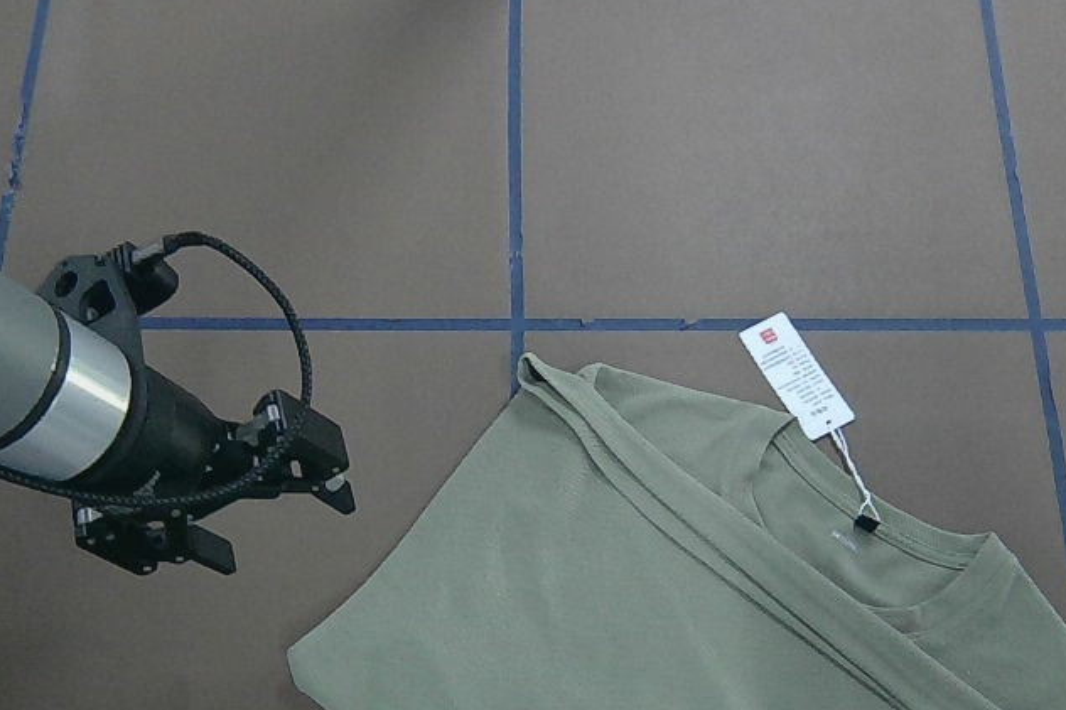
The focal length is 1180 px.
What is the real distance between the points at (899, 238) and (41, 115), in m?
0.698
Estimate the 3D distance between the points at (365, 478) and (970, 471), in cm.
44.0
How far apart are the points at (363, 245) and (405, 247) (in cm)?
3.3
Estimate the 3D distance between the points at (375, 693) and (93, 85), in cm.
56.7
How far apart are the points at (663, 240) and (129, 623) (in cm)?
49.1
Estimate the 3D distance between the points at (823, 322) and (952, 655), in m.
0.264
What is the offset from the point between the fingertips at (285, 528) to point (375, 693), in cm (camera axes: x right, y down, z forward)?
4.5, 11.1, 6.1
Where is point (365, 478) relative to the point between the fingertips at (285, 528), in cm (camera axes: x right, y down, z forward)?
2.6, -2.9, 14.3
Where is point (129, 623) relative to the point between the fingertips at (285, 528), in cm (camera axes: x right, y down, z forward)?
-13.2, 7.1, 10.6
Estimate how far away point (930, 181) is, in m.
0.946
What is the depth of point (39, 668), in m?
0.799
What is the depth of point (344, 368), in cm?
88.8
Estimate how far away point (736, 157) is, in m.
0.953
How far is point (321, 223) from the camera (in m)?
0.930
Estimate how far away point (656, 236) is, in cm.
93.1
